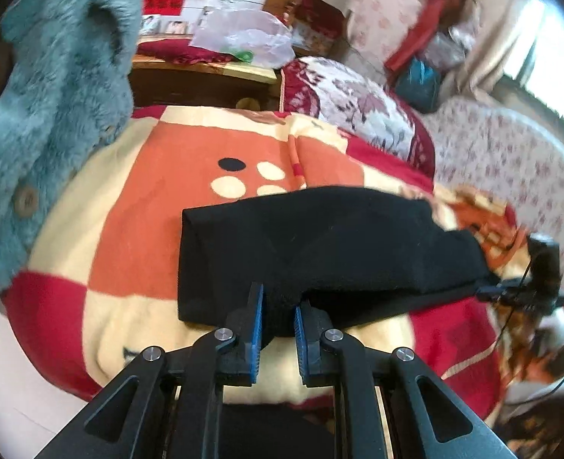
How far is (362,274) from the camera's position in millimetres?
143

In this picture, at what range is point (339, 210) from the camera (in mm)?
188

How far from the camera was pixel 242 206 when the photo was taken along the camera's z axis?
0.194 m

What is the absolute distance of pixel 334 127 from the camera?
471mm

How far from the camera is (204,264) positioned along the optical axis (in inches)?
6.43

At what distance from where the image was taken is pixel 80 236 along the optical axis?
137 mm

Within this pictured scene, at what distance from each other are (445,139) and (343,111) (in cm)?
53.4

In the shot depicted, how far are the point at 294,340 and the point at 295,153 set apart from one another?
24.0 centimetres

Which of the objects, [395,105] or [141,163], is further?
[395,105]

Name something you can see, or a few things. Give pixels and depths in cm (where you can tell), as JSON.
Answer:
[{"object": "plastic bag", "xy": [243, 37], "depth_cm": 54.8}, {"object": "teal fluffy coat", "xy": [42, 113]}, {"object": "sofa", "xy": [508, 155]}, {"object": "floral quilt", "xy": [356, 101], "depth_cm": 51.9}, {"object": "wooden cabinet", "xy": [205, 82], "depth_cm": 58.6}, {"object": "black pants", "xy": [318, 246]}]

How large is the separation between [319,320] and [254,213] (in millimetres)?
120

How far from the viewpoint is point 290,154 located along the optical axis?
12.29 inches

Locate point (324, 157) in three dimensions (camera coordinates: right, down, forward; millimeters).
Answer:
(61, -103, 320)

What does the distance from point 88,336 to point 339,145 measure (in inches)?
16.45

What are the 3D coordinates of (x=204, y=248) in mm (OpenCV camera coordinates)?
(-58, 14, 168)

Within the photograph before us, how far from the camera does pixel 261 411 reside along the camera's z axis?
0.369 ft

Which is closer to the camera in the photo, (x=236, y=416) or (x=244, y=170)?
(x=236, y=416)

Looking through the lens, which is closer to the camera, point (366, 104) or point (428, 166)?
point (366, 104)
